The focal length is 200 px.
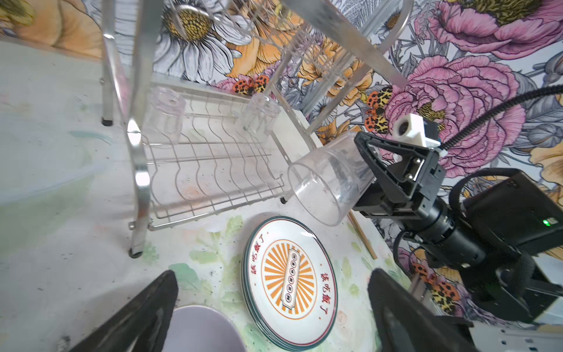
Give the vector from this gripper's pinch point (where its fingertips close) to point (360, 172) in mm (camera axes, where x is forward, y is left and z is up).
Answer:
(126, -97, 48)

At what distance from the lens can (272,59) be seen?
2.167 ft

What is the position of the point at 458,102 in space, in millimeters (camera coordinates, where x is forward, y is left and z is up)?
(567, -530, 179)

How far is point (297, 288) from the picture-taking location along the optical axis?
0.357 meters

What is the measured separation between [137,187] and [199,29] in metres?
0.459

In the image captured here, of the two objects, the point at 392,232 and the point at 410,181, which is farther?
the point at 392,232

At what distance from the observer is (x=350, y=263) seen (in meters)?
0.502

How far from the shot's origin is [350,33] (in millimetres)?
150

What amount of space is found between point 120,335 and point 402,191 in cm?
23.1

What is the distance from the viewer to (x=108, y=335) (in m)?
0.061

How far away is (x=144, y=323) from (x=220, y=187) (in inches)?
13.56

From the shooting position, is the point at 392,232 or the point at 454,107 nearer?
the point at 454,107

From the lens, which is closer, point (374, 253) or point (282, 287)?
point (282, 287)

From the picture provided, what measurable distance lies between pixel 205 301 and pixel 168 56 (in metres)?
0.532

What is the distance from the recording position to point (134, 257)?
0.266 meters

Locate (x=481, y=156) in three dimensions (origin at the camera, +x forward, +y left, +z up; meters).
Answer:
(0.539, -0.568, 0.032)

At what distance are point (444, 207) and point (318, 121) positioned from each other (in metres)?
0.243

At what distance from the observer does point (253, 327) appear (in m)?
0.300

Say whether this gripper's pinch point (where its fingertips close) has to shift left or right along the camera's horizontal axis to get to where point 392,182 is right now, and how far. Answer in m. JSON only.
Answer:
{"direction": "right", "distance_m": 0.125}

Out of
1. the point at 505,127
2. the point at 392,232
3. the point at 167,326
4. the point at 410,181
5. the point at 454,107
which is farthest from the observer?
the point at 392,232

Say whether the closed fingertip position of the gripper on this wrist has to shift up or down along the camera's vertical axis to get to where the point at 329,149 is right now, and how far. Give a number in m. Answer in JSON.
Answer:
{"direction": "up", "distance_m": 0.073}

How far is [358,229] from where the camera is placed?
59.8 cm

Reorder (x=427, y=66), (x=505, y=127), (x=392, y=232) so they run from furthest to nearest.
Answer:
1. (x=392, y=232)
2. (x=427, y=66)
3. (x=505, y=127)

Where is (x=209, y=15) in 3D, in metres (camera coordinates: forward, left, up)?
(0.472, 0.155, 0.345)

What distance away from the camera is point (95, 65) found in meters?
0.410

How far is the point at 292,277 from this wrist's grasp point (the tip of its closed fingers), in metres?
0.304

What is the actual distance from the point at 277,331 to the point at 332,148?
26.1 cm
